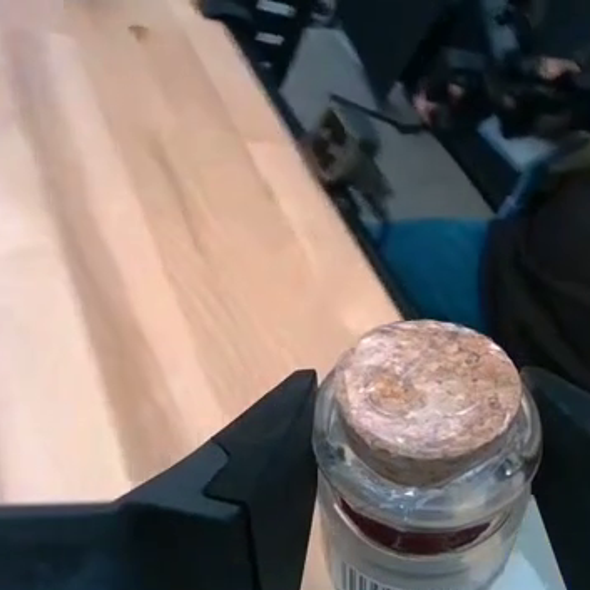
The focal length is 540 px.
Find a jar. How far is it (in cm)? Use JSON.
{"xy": [427, 423], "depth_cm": 7.9}
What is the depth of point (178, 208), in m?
0.327
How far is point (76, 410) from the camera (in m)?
0.226
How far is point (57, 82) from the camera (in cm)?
34.5
